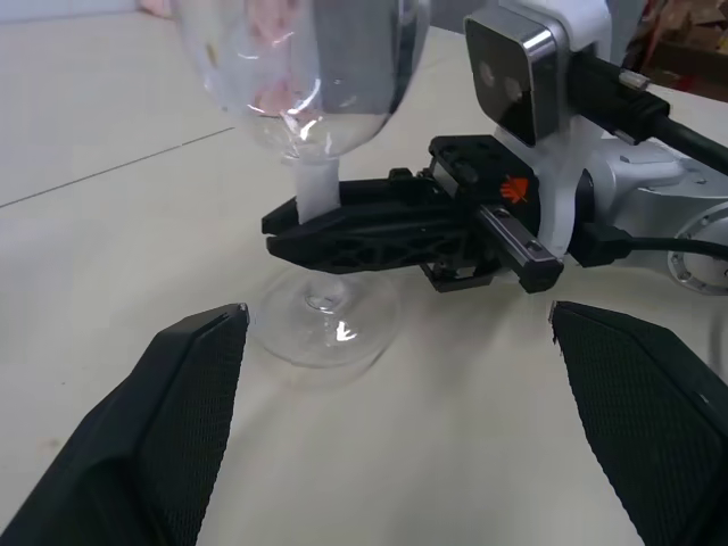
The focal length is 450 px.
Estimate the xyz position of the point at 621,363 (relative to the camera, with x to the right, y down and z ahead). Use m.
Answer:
(0.044, 0.015, 0.077)

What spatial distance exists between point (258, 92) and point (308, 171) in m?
0.03

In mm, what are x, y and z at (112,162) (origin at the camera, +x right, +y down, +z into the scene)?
(-188, -84, 328)

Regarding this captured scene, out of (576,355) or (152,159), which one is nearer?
(576,355)

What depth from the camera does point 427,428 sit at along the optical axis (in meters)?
0.19

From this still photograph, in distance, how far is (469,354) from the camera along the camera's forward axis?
8.81 inches

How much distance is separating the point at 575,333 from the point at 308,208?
104mm

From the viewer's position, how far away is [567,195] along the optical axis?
0.18m

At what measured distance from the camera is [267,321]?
0.738ft

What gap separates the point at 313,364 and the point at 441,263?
0.248ft

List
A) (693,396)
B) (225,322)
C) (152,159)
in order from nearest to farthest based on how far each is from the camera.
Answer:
(693,396), (225,322), (152,159)

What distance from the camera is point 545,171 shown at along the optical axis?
0.591ft

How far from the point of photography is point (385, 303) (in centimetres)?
24.3

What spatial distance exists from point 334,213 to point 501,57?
8.2 centimetres

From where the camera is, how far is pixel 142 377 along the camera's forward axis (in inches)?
2.55

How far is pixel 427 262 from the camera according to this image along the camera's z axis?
0.618ft

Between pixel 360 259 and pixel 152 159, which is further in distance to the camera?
pixel 152 159

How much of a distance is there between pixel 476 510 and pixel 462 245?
0.10 meters

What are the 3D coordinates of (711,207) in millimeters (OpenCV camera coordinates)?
(151, -30, 194)

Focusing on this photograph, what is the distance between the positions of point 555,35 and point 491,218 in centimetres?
6.2

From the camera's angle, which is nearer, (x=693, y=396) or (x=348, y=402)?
(x=693, y=396)

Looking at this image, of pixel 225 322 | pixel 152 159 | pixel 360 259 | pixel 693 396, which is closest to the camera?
pixel 693 396

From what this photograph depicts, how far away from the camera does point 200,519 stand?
0.07 meters
